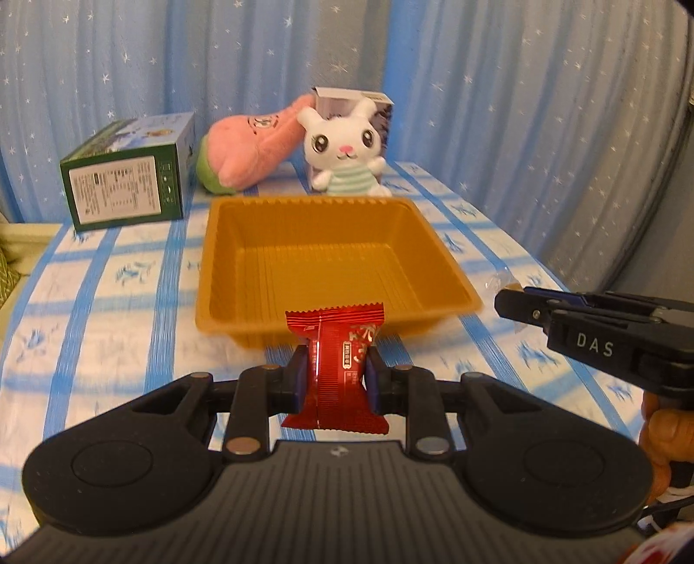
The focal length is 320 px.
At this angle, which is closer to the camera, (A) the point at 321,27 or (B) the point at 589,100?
(A) the point at 321,27

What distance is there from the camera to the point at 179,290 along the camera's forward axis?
351mm

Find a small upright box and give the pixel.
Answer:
[382, 109]

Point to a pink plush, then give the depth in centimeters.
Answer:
(256, 143), 50.6 centimeters

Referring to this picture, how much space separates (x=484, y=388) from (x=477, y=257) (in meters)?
0.443

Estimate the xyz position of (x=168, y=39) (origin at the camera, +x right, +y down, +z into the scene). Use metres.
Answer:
(-0.416, -0.574, 0.553)

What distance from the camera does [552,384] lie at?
0.998 feet

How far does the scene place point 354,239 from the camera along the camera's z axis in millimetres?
452

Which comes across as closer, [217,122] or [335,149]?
[335,149]

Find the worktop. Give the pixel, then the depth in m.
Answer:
[109, 304], 0.314 m

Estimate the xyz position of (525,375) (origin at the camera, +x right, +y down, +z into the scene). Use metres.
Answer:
(0.215, 0.116, 0.315)

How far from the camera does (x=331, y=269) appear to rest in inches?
16.25

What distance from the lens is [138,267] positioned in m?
0.370

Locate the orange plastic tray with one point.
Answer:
(226, 260)

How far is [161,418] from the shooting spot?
63 mm

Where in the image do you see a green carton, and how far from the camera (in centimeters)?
(126, 182), 39.6 centimeters

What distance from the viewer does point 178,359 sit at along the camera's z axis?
28.3cm

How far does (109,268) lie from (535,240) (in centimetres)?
121.0

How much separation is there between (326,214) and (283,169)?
291mm

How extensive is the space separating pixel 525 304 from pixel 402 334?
185 mm

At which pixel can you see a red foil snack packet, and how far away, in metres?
[336, 369], 0.137 metres

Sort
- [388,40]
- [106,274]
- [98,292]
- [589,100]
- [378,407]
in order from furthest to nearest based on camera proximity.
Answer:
[589,100] > [388,40] > [106,274] > [98,292] > [378,407]

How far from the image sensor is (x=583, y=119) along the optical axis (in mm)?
713
